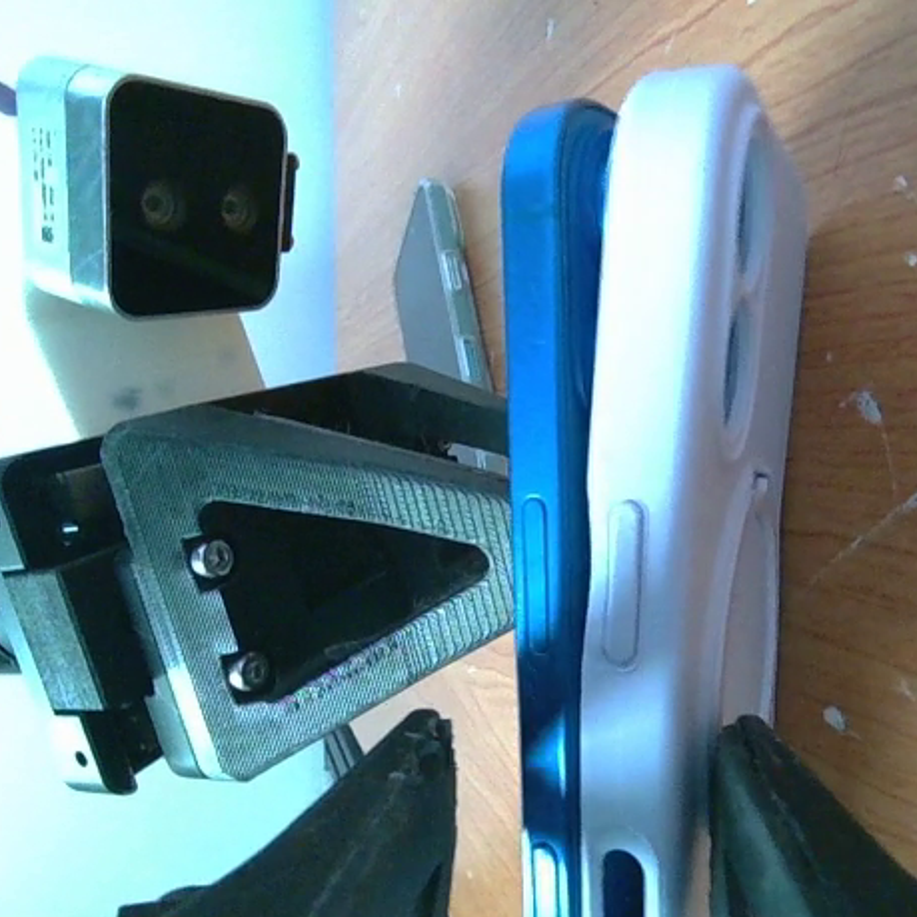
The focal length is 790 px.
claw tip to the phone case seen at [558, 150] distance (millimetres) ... 68
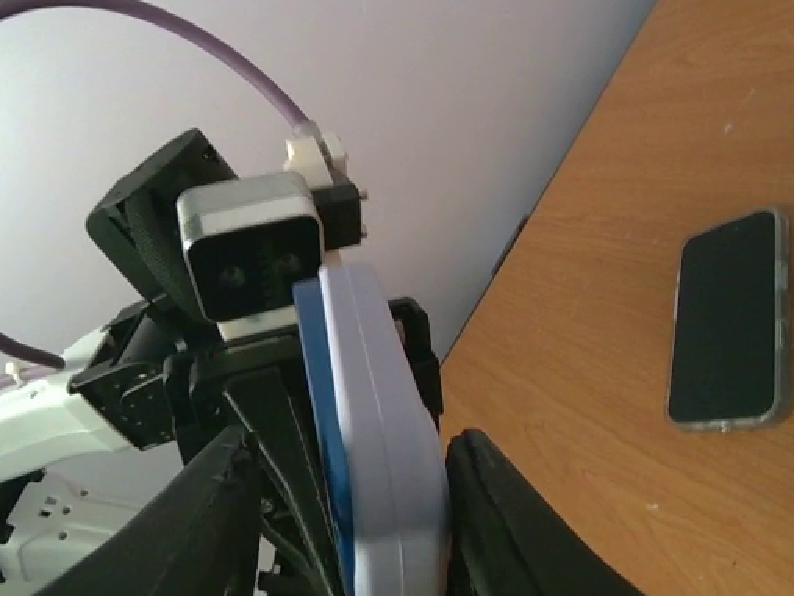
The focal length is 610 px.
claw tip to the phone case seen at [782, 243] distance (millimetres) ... 395
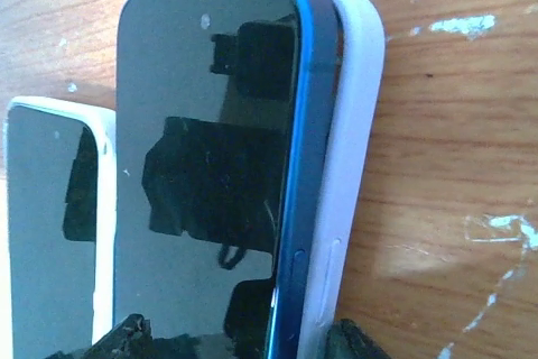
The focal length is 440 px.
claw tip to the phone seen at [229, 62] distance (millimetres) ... 57
